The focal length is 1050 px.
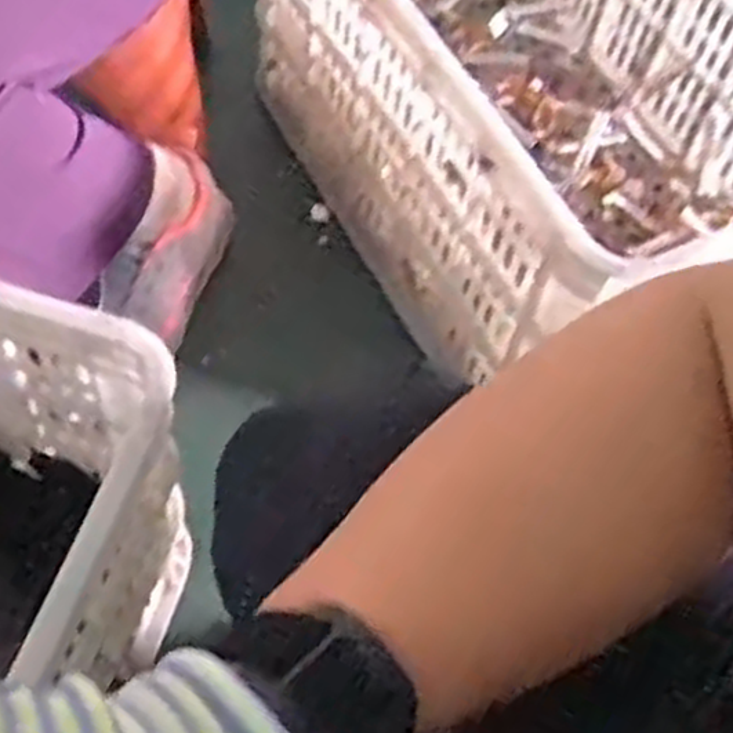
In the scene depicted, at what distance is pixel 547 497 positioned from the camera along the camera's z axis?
0.352 m

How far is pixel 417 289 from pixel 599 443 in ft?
1.985

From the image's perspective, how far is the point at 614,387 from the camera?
1.127 ft

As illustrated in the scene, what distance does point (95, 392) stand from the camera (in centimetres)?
65.1

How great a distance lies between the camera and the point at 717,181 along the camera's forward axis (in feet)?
3.567

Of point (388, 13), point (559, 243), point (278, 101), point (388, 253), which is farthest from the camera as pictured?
point (278, 101)

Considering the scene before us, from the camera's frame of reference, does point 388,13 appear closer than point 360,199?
Yes

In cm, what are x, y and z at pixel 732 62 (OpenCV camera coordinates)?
(33.2, -27.9, 100.6)

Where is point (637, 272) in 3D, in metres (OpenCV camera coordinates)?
(0.159, -0.056, 0.646)

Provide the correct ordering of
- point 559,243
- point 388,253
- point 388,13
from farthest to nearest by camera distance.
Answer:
point 388,253, point 388,13, point 559,243

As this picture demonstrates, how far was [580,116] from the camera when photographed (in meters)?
1.111

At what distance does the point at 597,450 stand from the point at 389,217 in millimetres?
615

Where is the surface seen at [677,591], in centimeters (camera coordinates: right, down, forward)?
(9.7, 7.1, 34.3)

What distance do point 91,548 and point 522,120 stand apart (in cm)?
70.9

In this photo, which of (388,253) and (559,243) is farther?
(388,253)

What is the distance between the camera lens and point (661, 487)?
1.110 ft

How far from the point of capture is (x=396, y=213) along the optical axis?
920 mm

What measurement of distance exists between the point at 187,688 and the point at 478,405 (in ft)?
0.505

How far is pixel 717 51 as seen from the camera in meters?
1.034

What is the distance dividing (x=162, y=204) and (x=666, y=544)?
0.640 metres

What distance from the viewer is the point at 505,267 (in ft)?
2.527

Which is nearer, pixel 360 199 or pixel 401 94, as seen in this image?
pixel 401 94

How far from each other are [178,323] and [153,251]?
0.227ft
